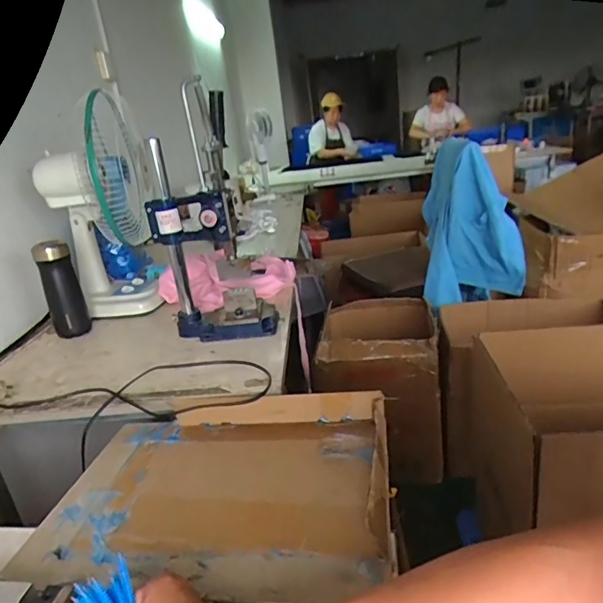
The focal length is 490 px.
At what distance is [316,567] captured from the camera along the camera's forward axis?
0.477m

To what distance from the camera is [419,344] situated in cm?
142.2

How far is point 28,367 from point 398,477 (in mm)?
1081

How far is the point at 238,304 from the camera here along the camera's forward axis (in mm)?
989

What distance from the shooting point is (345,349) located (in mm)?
1435

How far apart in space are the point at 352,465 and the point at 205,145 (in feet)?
2.070

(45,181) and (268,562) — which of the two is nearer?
(268,562)

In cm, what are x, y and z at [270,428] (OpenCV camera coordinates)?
(-4.5, 18.3, 70.9)

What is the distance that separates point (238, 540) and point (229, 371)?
322mm

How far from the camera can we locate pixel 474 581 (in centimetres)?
30.3

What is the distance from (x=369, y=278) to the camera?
2.054 meters

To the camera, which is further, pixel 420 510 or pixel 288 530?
pixel 420 510

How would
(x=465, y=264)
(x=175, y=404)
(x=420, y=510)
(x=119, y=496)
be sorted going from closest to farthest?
(x=119, y=496) < (x=175, y=404) < (x=420, y=510) < (x=465, y=264)

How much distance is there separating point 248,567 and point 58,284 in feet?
2.628

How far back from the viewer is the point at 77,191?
1118 millimetres

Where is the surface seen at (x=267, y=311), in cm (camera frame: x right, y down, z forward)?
(-6.9, 2.0, 100.2)

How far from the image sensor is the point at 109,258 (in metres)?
1.412

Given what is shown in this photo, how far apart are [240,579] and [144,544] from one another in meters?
0.125

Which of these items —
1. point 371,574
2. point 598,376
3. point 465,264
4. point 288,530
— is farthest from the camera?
point 465,264

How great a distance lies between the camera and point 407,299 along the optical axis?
5.879 feet

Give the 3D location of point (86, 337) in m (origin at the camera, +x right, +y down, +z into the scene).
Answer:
(-0.471, 0.079, 1.075)

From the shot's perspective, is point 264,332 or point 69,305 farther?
point 69,305

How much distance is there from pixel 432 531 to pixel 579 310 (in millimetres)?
917
